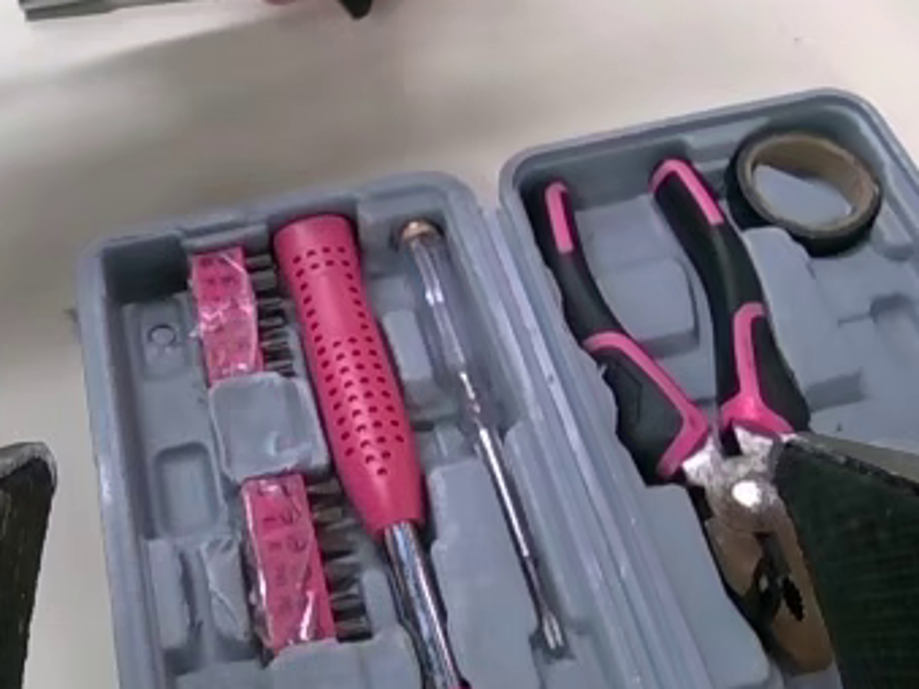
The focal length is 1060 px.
What's the grasp width for the tape roll? -> 4 cm.
